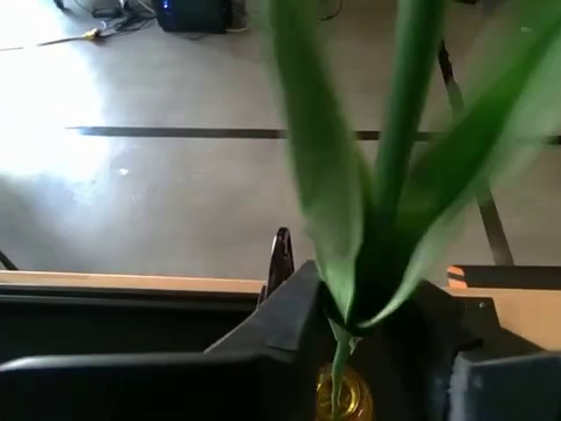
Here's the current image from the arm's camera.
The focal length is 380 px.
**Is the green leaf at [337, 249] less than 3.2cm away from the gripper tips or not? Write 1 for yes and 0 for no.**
1

